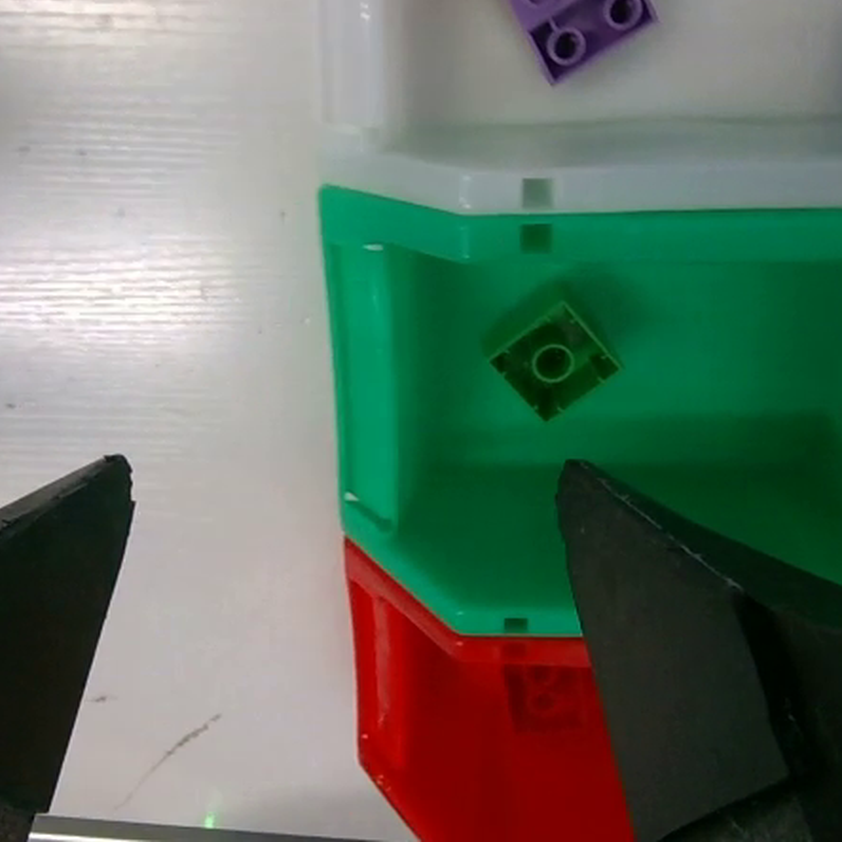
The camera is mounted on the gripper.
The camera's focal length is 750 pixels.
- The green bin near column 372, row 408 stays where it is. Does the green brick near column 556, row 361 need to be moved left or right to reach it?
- Left
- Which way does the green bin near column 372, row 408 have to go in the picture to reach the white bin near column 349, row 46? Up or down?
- Up
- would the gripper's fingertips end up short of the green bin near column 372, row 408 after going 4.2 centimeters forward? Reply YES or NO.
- YES
